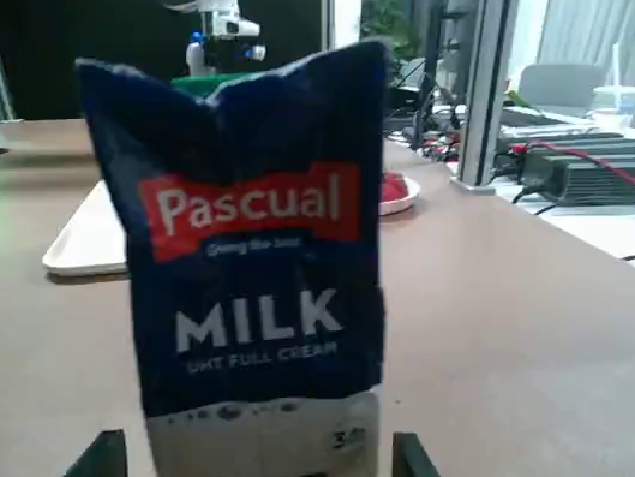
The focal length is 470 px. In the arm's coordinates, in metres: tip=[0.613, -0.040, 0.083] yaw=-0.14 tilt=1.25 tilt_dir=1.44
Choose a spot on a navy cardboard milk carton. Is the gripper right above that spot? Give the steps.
Navy cardboard milk carton: at (250, 286)
Going straight down, the gripper lands at: (263, 437)
Offset right in the picture ~ 0.000 m
Offset up in the picture ~ -0.012 m (measured in the arm's xy plane; from this camera angle, the point appears above the landing spot)
Picture right, in the arm's axes = (cos(yaw), sin(yaw)) = (cos(-0.14), sin(-0.14)) = (0.990, -0.140)
Picture up, in the arm's axes = (-sin(yaw), cos(yaw)) = (0.140, 0.990)
Move = offset right * picture right + offset up * picture up = 0.000 * (0.990, -0.140) + (-0.012) * (0.140, 0.990) = (-0.002, -0.012) m
Goal = tip + move = (0.613, -0.040) + (-0.002, -0.012) = (0.611, -0.052) m
Distance to move = sqrt((-0.002)**2 + (-0.012)**2) = 0.012 m
Lined up (within 0.02 m)? 0.012 < 0.02, so yes
